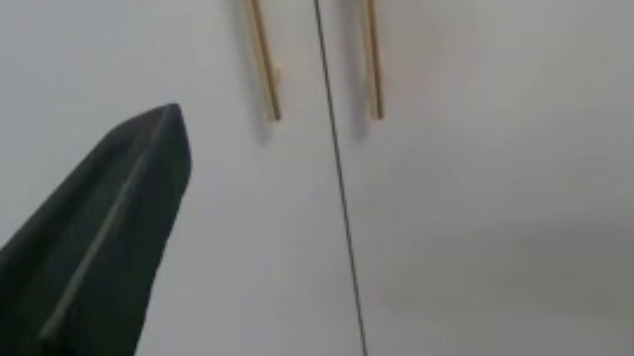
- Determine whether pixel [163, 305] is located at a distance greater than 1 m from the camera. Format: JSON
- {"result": false}
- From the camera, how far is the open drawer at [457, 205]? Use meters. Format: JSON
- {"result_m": null}
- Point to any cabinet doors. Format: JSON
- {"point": [566, 154]}
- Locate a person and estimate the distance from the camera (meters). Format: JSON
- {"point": null, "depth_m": null}
